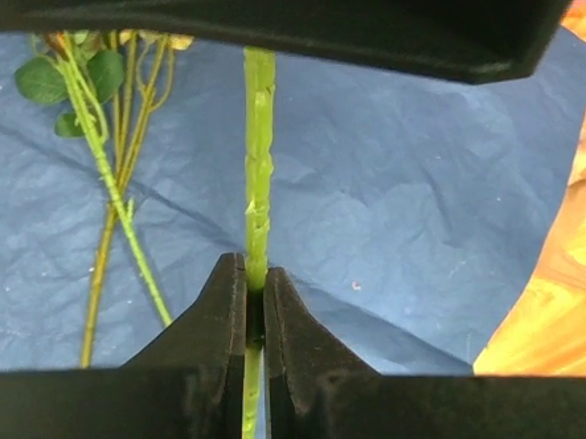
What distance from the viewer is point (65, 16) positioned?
74mm

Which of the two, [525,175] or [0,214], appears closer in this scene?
[0,214]

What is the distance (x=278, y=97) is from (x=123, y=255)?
0.15 metres

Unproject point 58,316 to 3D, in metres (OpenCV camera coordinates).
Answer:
(-0.153, 0.063, 0.366)

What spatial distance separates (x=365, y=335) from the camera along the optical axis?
1.316 ft

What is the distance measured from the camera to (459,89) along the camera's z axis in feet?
1.36

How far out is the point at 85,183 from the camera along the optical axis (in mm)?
373

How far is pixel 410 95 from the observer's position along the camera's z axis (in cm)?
40.7

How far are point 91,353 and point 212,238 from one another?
0.357 feet

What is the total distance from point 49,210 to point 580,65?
1.331 ft

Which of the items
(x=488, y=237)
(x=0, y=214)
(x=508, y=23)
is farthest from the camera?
(x=488, y=237)

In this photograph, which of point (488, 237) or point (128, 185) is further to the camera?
point (488, 237)

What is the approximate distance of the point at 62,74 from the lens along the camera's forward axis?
350 mm

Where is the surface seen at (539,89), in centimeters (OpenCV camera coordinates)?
(18.2, -9.7, 42.9)

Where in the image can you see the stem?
(259, 144)

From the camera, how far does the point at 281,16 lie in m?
0.07

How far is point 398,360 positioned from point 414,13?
0.36m

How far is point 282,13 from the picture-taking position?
0.243ft
